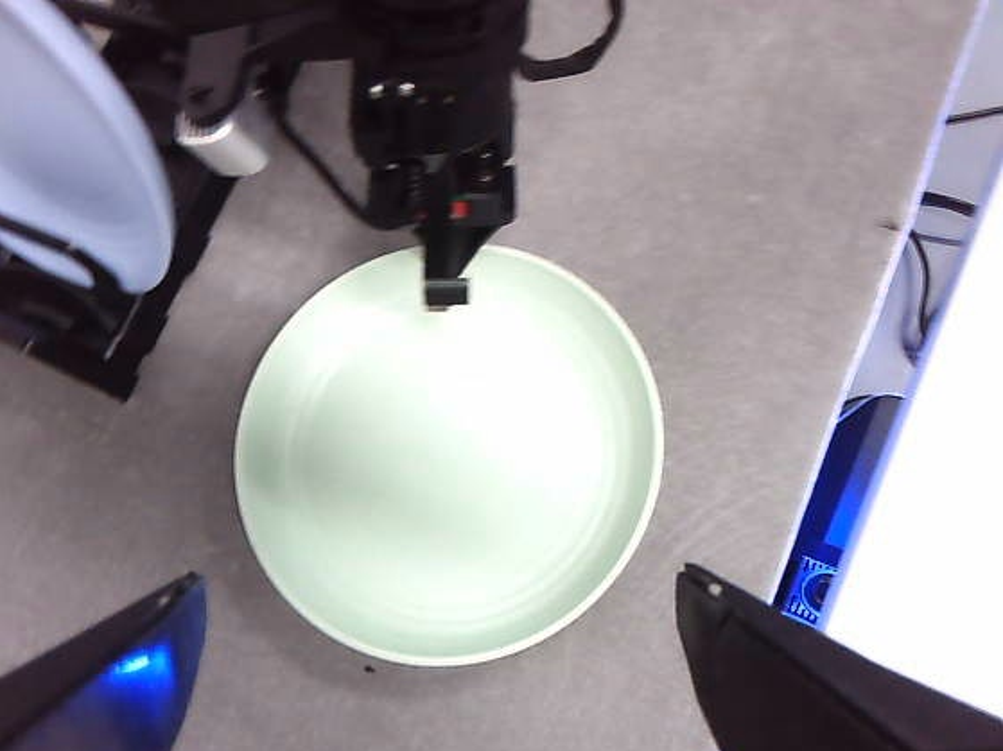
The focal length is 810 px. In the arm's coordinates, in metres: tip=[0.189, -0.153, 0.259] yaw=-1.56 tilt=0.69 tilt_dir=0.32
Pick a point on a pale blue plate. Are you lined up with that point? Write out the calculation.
Pale blue plate: pixel (8, 135)
Going straight down, the gripper lands at: (581, 650)
Offset right in the image: about -0.264 m
Offset up in the image: about 0.253 m
Image right, in the arm's axes = (cos(yaw), sin(yaw)) = (cos(-1.56), sin(-1.56)) = (0.011, -1.000)
Image up, in the arm's axes = (-sin(yaw), cos(yaw)) = (1.000, 0.011)
Move = offset right * image right + offset up * image up = -0.264 * (0.011, -1.000) + 0.253 * (1.000, 0.011) = (0.250, 0.267) m
Target = tip + move = (0.189, -0.153) + (0.250, 0.267) = (0.439, 0.114) m
Length of the move = sqrt(0.250^2 + 0.267^2) = 0.366 m
Lined up (within 0.02 m)? 0.366 >= 0.02, so no
